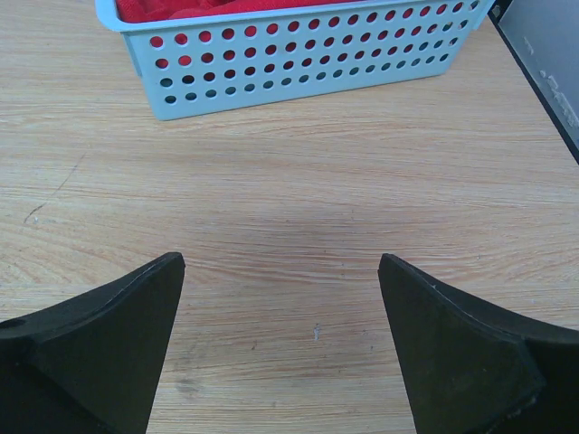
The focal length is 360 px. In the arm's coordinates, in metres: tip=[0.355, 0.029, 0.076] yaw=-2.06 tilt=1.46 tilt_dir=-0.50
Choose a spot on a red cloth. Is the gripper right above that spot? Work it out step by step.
Red cloth: at (143, 14)
Spot straight below the gripper: (277, 314)
Error right in the picture ≈ -0.092 m
Error up in the picture ≈ 0.174 m
Picture right, in the arm's axes = (cos(yaw), sin(yaw)) = (cos(-2.06), sin(-2.06)) = (-0.470, -0.883)
Picture up, in the arm's axes = (-sin(yaw), cos(yaw)) = (0.883, -0.470)
Move = error right · picture right + error up · picture up = -0.092 · (-0.470, -0.883) + 0.174 · (0.883, -0.470) = (0.197, -0.001) m
New position = tip + move = (0.355, 0.029) + (0.197, -0.001) = (0.552, 0.028) m
Distance to move = √(0.197² + (-0.001)²) = 0.197 m
Lined up (within 0.02 m)? 0.197 ≥ 0.02, so no
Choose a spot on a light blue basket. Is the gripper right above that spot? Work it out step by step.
Light blue basket: at (220, 62)
Spot straight below the gripper: (277, 314)
Error right in the picture ≈ -0.041 m
Error up in the picture ≈ 0.154 m
Picture right, in the arm's axes = (cos(yaw), sin(yaw)) = (cos(-2.06), sin(-2.06)) = (-0.470, -0.883)
Picture up, in the arm's axes = (-sin(yaw), cos(yaw)) = (0.883, -0.470)
Move = error right · picture right + error up · picture up = -0.041 · (-0.470, -0.883) + 0.154 · (0.883, -0.470) = (0.155, -0.036) m
New position = tip + move = (0.355, 0.029) + (0.155, -0.036) = (0.510, -0.007) m
Distance to move = √(0.155² + (-0.036)²) = 0.159 m
Lined up (within 0.02 m)? 0.159 ≥ 0.02, so no
